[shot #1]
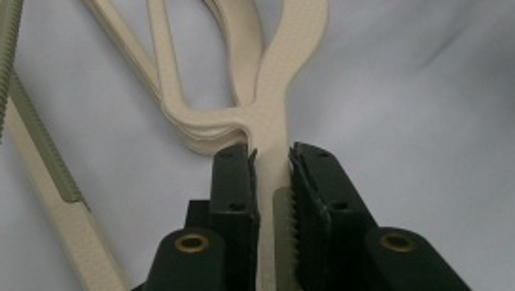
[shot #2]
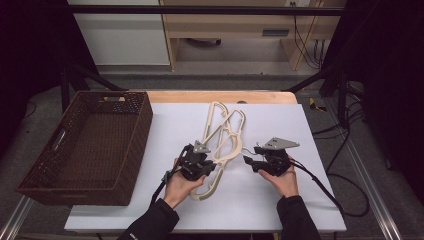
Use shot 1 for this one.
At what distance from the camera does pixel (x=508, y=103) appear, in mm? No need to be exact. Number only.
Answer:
216
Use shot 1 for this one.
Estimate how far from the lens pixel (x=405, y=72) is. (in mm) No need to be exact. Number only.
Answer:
213
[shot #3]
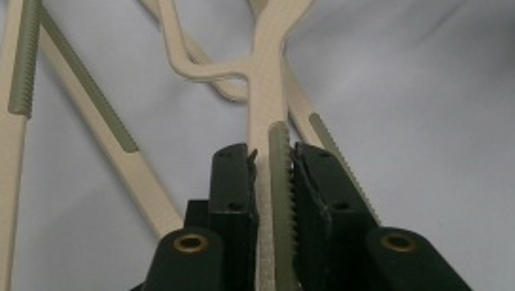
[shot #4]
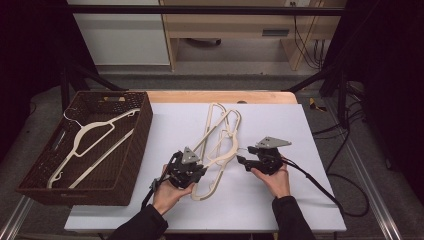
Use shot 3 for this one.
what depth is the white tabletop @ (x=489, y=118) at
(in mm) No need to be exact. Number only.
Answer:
200
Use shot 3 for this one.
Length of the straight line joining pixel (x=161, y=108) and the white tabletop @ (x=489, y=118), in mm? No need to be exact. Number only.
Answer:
153
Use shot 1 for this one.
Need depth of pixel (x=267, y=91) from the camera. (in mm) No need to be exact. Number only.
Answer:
111
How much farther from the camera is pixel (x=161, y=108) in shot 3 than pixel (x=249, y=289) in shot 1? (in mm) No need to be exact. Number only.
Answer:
109
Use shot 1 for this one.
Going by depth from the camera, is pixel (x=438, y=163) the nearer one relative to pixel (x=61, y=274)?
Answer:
No
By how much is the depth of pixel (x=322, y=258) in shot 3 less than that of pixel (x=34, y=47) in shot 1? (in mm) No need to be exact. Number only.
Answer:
105
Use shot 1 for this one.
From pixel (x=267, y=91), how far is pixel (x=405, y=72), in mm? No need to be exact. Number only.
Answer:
127
